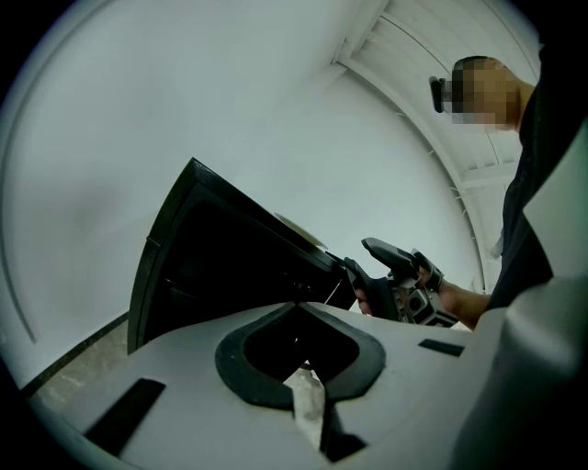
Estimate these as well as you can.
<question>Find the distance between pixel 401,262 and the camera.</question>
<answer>0.179m.</answer>
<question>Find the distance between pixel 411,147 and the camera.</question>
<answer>0.995m.</answer>
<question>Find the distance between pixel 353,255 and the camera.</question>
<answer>0.930m.</answer>
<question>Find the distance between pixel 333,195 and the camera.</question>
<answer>0.886m.</answer>
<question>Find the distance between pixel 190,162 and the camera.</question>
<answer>0.126m.</answer>
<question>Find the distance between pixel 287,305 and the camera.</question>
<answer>0.097m.</answer>
